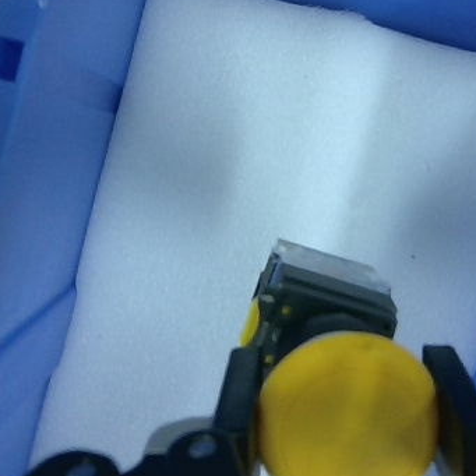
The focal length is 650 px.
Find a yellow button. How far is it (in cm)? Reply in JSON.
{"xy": [348, 405], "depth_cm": 13.1}
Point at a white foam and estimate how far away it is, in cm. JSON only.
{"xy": [341, 136], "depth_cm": 27.1}
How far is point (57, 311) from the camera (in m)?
0.236
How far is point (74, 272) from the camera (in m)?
0.256
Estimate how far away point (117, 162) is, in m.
0.261
